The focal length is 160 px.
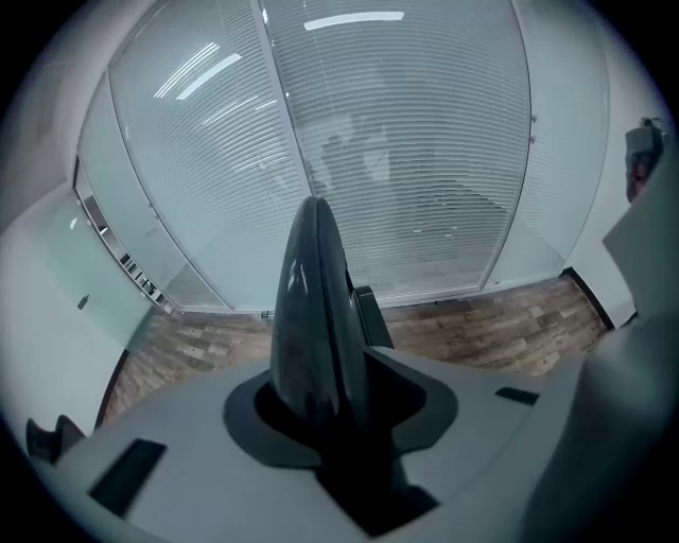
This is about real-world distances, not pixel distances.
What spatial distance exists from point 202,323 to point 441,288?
2.390m

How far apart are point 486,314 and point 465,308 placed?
17.3 centimetres

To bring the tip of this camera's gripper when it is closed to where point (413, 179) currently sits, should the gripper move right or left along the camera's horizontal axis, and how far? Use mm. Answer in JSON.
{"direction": "right", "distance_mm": 308}

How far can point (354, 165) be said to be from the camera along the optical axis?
58.7 centimetres

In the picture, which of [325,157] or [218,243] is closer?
[325,157]

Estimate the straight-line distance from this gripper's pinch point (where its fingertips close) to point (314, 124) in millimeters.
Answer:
723

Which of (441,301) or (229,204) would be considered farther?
(441,301)

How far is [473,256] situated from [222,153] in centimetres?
147.5

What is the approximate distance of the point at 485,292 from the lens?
101.2 centimetres

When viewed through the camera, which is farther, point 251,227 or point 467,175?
point 251,227

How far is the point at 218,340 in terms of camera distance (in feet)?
4.106

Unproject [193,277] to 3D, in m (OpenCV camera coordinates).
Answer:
(-1.300, 0.054, 1.137)

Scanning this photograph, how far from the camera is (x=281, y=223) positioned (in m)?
0.776

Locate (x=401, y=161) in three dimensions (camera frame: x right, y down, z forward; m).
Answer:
(0.252, -0.449, 0.557)

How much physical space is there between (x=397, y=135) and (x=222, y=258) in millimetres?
1216

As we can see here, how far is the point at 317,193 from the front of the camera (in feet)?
2.218

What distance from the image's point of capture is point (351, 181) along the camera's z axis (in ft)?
2.078

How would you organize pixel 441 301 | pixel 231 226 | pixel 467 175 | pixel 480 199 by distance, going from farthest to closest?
pixel 441 301 > pixel 231 226 > pixel 480 199 > pixel 467 175

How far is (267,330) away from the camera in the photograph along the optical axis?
1231mm

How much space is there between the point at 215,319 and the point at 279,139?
1.788 meters

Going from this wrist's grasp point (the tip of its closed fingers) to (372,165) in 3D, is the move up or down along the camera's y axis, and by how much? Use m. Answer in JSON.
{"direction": "up", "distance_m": 0.486}

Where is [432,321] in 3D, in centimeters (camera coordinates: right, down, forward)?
(65.5, 35.9, 101.9)

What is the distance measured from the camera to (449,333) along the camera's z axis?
3.017ft

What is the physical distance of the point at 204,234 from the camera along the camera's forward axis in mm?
837

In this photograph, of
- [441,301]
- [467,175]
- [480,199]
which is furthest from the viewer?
[441,301]

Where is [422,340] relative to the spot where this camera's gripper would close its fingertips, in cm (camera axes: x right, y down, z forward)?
(54.0, 40.9, 83.5)

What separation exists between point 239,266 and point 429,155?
1.251 meters
